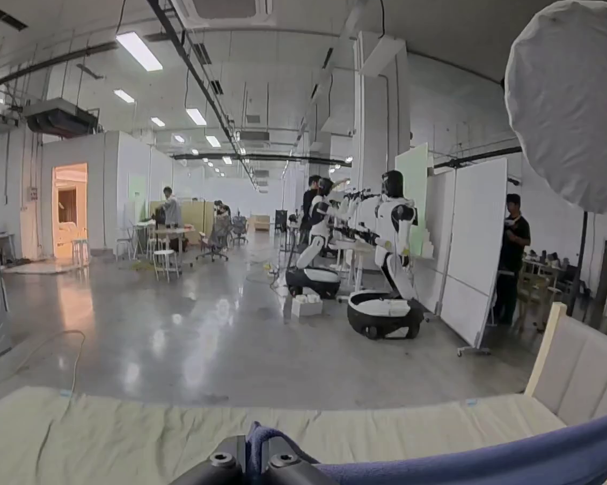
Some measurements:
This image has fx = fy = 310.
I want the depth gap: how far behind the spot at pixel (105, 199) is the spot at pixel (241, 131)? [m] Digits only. 1.54
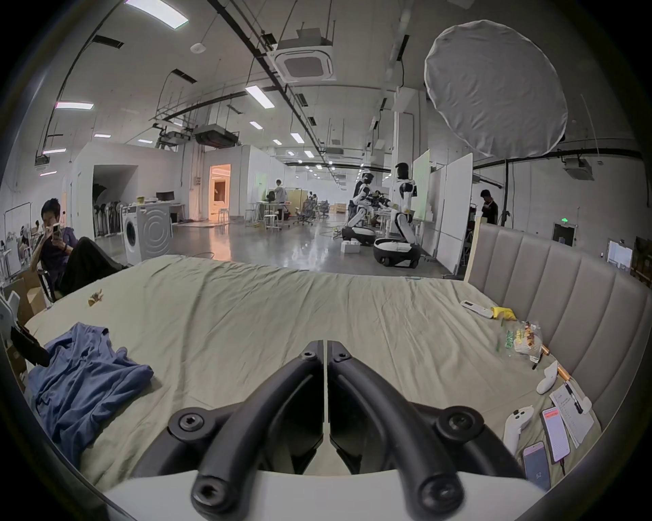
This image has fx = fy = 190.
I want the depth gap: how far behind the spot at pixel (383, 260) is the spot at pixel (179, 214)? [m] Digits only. 2.86
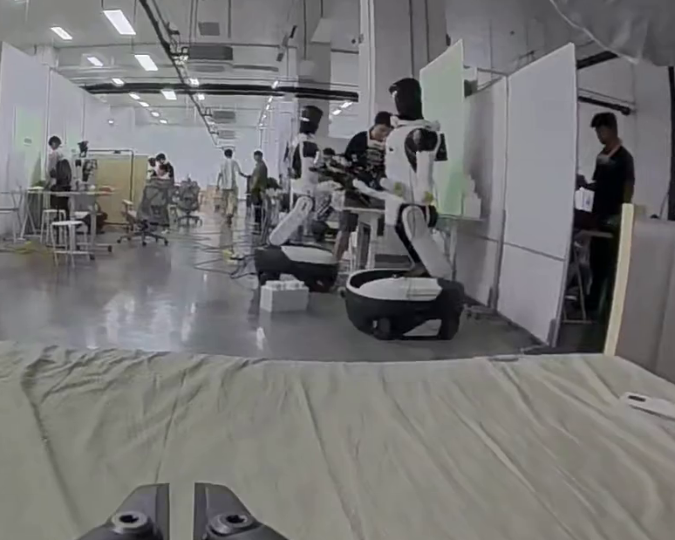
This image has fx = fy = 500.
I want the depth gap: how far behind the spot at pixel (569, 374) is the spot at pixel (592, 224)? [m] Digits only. 2.85
